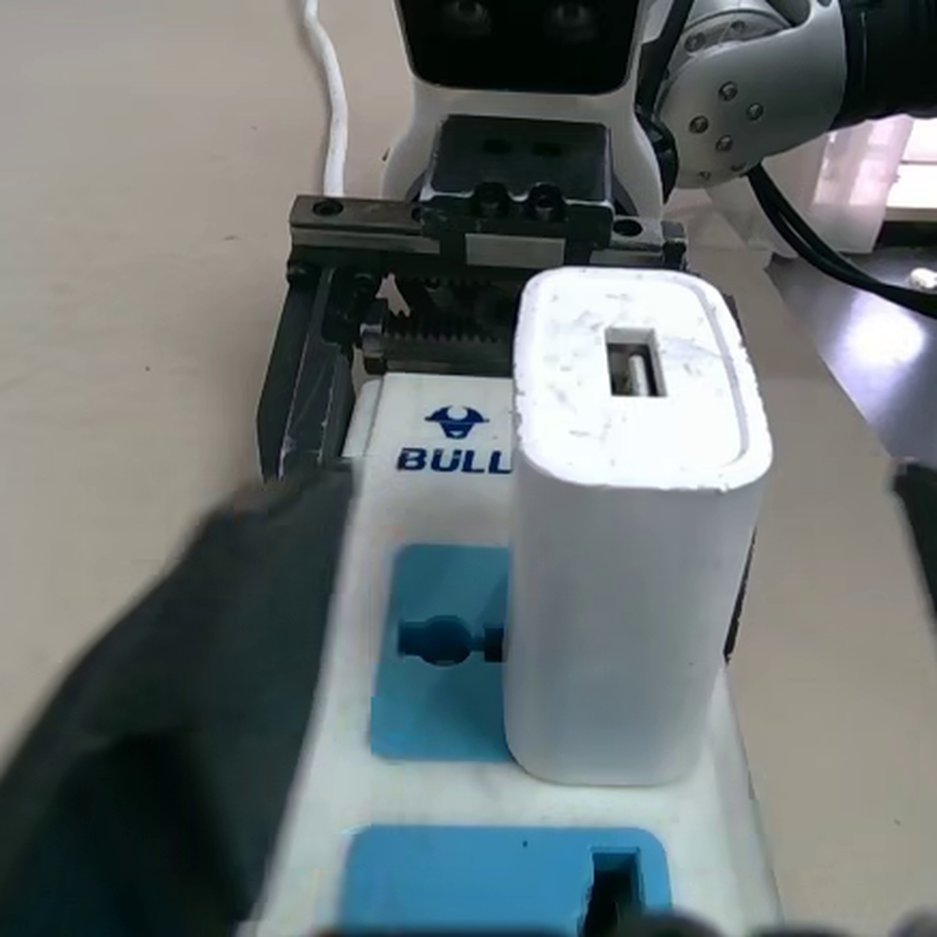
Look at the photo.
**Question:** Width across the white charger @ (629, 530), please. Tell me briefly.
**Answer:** Best guess: 2.4 centimetres.

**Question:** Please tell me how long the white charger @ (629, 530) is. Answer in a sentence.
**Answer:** It measures roughly 6.4 centimetres.

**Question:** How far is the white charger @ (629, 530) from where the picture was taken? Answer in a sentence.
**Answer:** It's roughly 8.1 centimetres from the lens.

